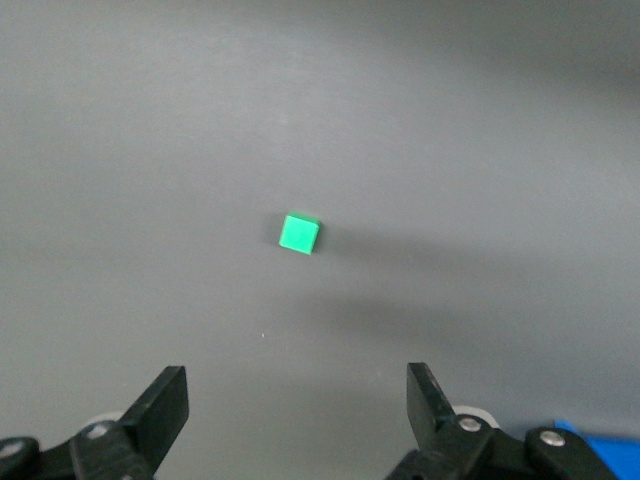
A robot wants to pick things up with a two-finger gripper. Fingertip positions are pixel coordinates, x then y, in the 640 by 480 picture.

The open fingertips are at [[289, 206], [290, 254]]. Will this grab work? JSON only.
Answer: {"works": true}

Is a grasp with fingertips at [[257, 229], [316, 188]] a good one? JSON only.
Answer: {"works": false, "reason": "slips"}

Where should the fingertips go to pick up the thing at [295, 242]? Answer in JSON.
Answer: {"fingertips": [[276, 225], [323, 239]]}

